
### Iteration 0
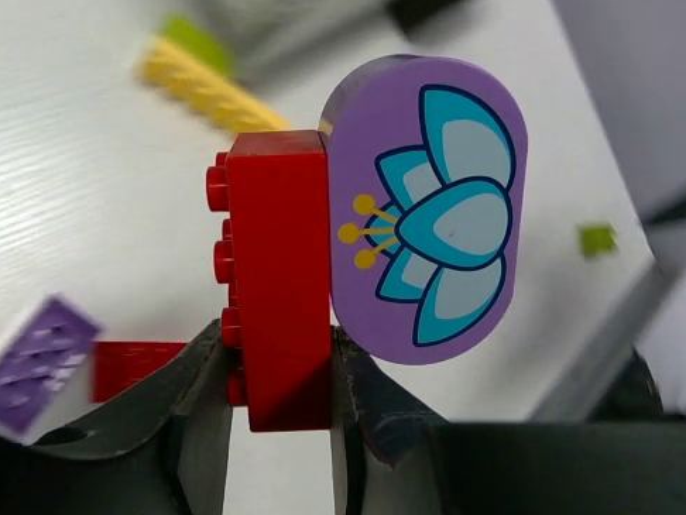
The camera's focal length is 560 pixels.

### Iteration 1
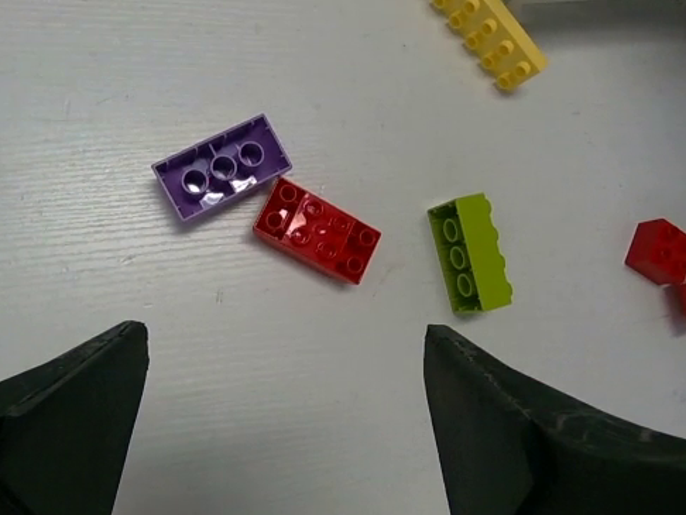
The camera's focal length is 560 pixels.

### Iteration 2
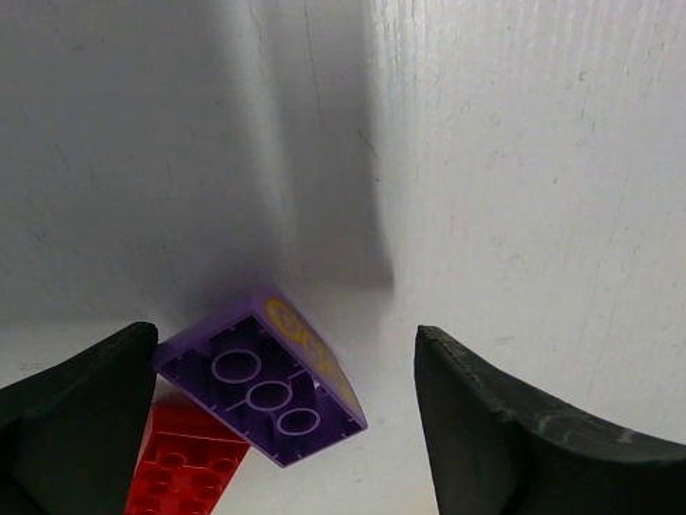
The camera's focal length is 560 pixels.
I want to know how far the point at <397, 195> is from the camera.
14.9 cm or so.
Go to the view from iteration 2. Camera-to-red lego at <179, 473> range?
17.3 cm, roughly.
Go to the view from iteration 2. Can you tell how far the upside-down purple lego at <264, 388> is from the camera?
The depth is 15.6 cm.
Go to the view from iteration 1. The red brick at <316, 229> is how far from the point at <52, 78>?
The distance is about 15.4 cm.
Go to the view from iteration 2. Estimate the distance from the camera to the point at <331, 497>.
23.6 cm.
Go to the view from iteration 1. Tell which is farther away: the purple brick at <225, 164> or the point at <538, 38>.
Farther: the point at <538, 38>
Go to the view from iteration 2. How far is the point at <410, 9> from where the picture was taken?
The camera is 12.0 cm from the point at <410, 9>.
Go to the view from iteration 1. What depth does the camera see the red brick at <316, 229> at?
It's roughly 28.9 cm from the lens.
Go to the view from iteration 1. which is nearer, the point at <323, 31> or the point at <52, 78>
The point at <52, 78>, by the look of it.
